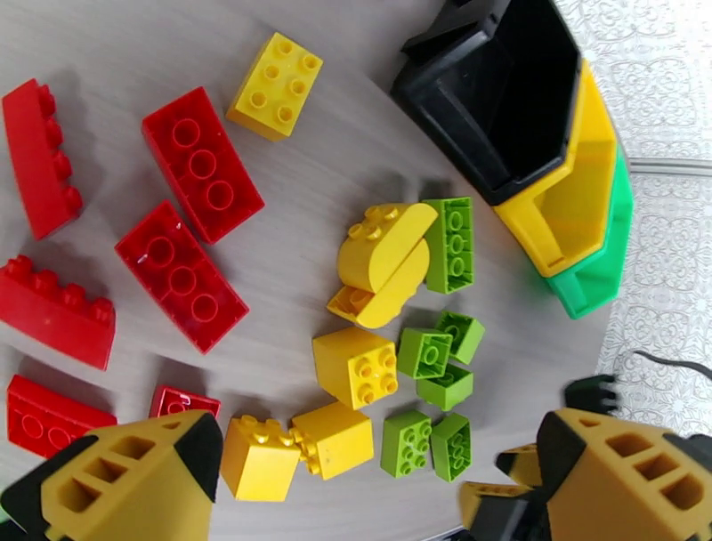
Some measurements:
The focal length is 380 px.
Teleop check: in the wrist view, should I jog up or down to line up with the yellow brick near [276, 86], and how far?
8.5 cm up
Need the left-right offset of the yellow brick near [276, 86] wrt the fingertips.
4.7 cm left
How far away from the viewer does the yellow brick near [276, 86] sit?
approx. 16.4 cm
